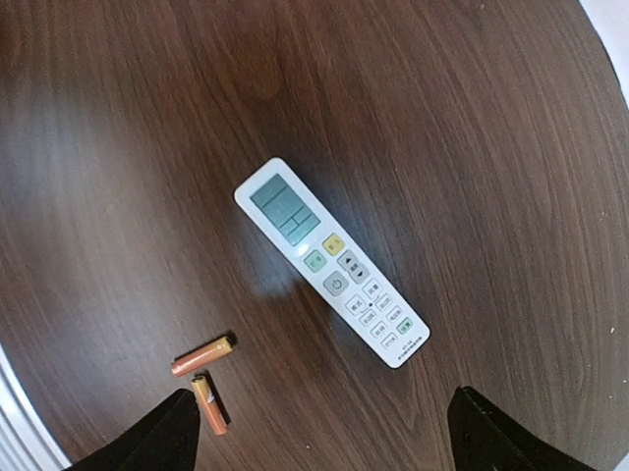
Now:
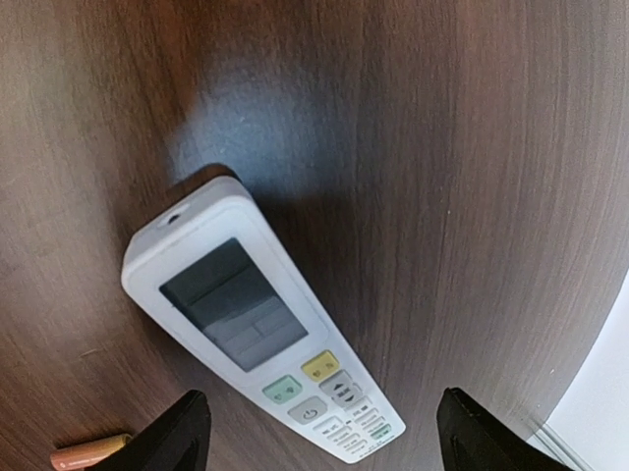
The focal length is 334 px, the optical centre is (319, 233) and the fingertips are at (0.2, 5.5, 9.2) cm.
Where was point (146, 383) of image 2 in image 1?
[243, 287]
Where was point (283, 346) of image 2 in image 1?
[309, 230]
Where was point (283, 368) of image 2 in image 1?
[312, 244]
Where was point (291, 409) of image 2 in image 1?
[324, 281]
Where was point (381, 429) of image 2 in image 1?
[403, 321]
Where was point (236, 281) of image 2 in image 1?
[282, 194]
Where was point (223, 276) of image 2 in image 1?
[276, 192]
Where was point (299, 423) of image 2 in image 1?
[333, 295]
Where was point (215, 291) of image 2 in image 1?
[273, 200]
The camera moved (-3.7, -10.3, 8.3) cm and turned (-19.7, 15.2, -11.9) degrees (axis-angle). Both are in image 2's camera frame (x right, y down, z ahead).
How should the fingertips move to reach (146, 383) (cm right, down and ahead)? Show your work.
Match in image 1: (243, 287)
Lens distortion: too large to triangulate
Estimated depth ≈ 10.0 cm
Right of the camera ≈ -6.1 cm
Down from the camera ≈ 5.3 cm
Offset = (right, down, depth) − fingertips = (-6.1, 5.3, 10.0) − (0.2, 5.5, 9.2) = (-6.3, -0.2, 0.8) cm
Between the fingers? no
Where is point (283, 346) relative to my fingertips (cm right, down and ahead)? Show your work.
Match in image 1: (309, 230)
Lens distortion: small
Corrected for the turn = (309, 230) rotated by (19.7, -15.2, 11.9) degrees = (227, 95)
Parallax in y = 95 − 346 = -251 px
Pixels from centre = 95 − 233 = -138 px
Depth = (focal length × move down − pixels from centre × move ahead) / parallax = (334 × (-10.3) − (-138) × 8.3) / (-251) = (-3440.2 − (-1145.4)) / (-251) = -2294.8 / (-251) = 9.1 cm
Right of the camera = (x − centre x) × depth / focal length = (283 − 319) × 9.1 / 334 = -1.0 cm
Down from the camera = (y − centre y) × depth / focal length = (346 − 233) × 9.1 / 334 = 3.1 cm
Offset = (right, down, depth) − fingertips = (-1.0, 3.1, 9.1) − (0.2, 5.5, 9.2) = (-1.2, -2.4, -0.1) cm
Between the fingers? no
